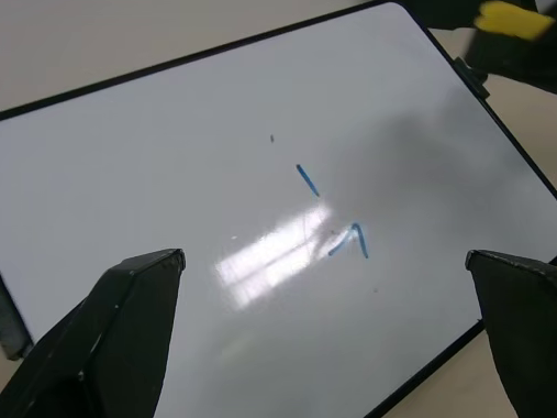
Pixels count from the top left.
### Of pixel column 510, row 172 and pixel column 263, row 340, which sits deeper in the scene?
pixel column 510, row 172

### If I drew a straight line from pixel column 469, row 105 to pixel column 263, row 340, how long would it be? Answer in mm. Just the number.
207

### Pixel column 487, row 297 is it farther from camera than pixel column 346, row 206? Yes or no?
No.

